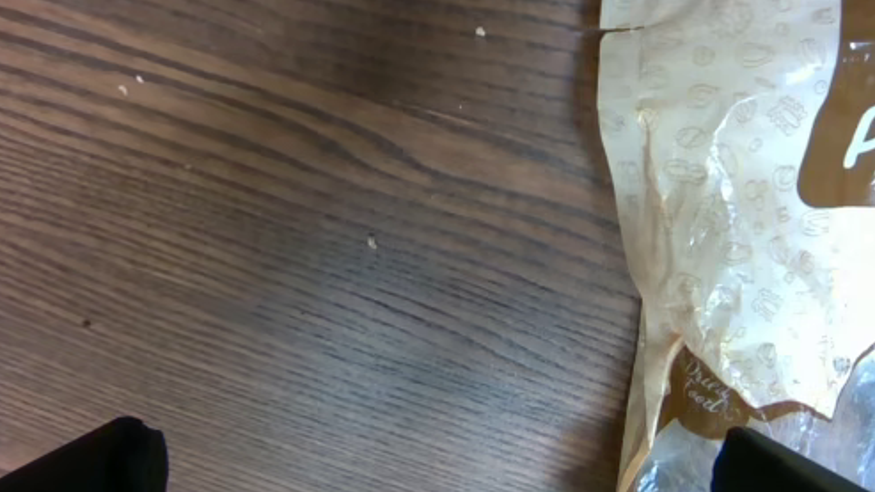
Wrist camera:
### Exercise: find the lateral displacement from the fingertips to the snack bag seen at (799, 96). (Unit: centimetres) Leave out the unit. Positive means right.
+7.2

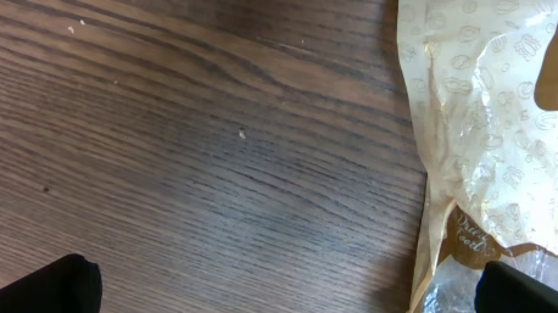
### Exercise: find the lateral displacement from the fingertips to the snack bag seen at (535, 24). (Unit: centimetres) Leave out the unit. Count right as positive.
+7.2

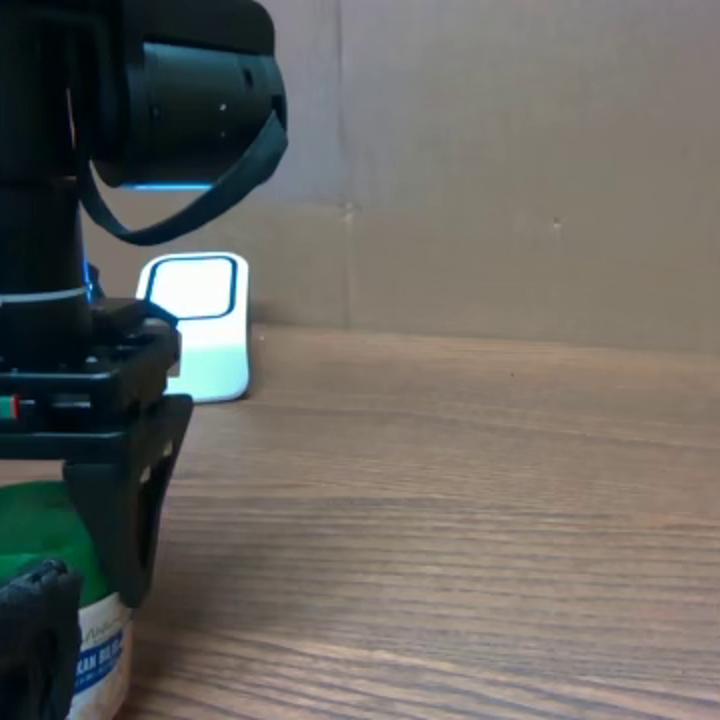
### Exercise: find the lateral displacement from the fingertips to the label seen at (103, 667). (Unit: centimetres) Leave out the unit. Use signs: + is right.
-11.9

